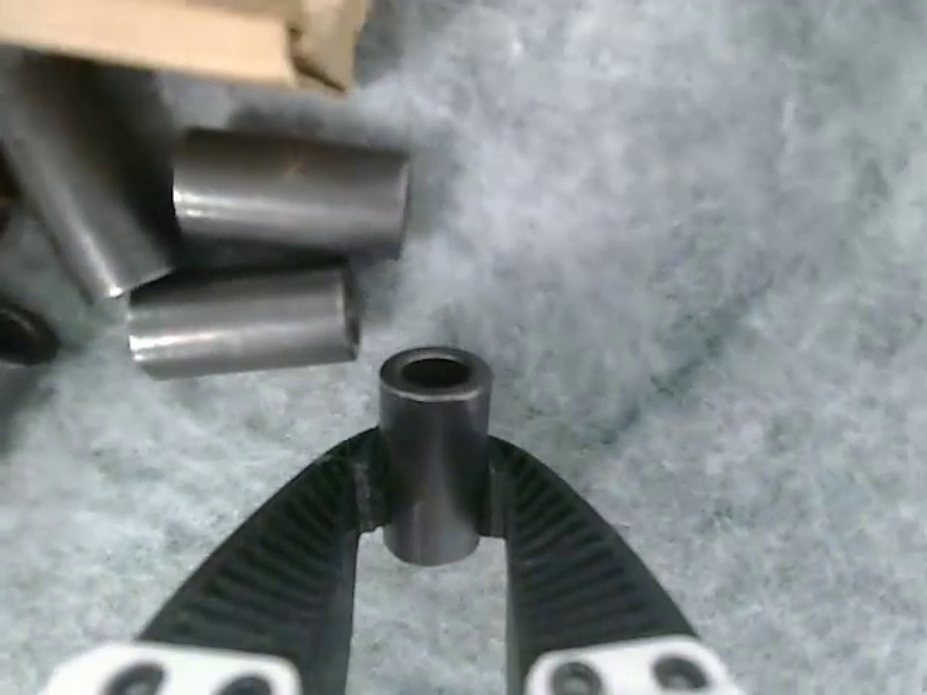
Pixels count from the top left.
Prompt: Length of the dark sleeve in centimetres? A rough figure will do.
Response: It's 4 cm long.

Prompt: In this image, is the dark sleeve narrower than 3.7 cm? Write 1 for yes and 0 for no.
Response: 1

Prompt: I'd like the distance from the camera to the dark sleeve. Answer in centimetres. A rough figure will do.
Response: The depth is 10 cm.

